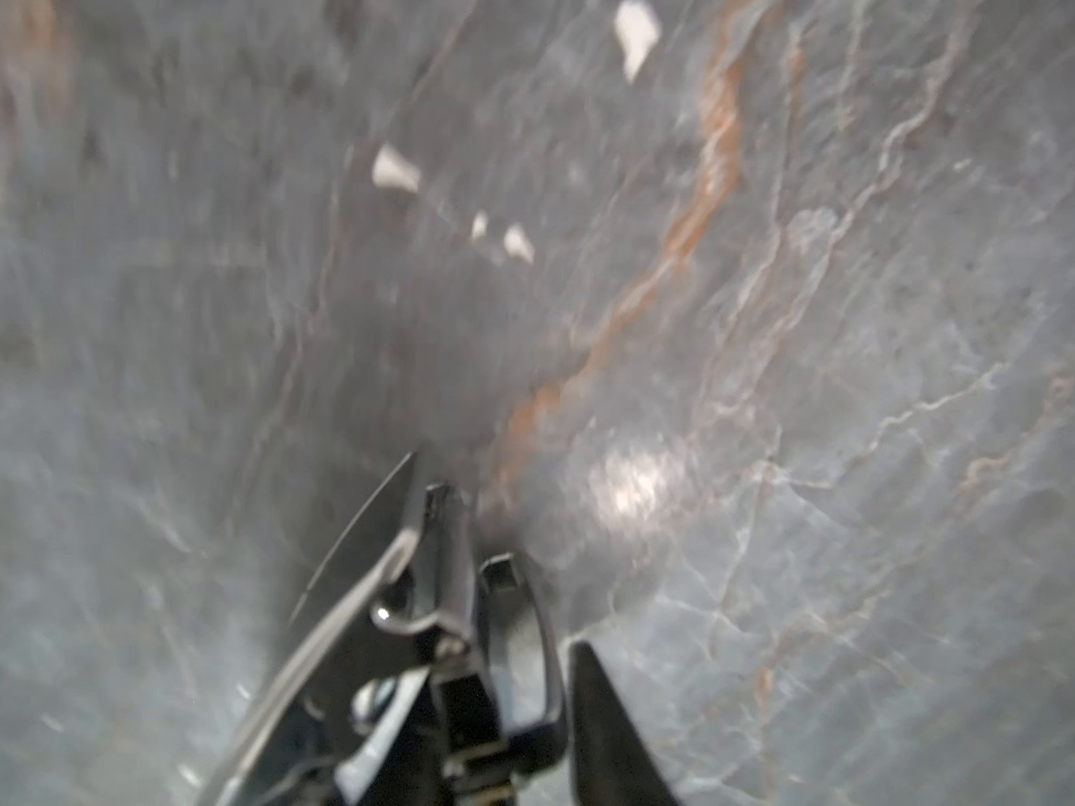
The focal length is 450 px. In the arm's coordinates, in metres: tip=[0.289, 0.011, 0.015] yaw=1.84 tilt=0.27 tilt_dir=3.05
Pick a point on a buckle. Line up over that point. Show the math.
Buckle: pixel (453, 593)
Going straight down, the gripper lands at: (529, 661)
Error right in the image: about -0.014 m
Error up in the image: about 0.026 m
Image right, in the arm's axes = (cos(yaw), sin(yaw)) = (cos(1.84), sin(1.84)) = (-0.266, 0.964)
Image up, in the arm's axes = (-sin(yaw), cos(yaw)) = (-0.964, -0.266)
Move = error right * image right + error up * image up = -0.014 * (-0.266, 0.964) + 0.026 * (-0.964, -0.266) = (-0.021, -0.020) m
Target = tip + move = (0.289, 0.011) + (-0.021, -0.020) = (0.268, -0.009) m
Length of the move = sqrt((-0.021)^2 + (-0.020)^2) = 0.029 m
Lined up already (within 0.02 m)? 0.029 >= 0.02, so no
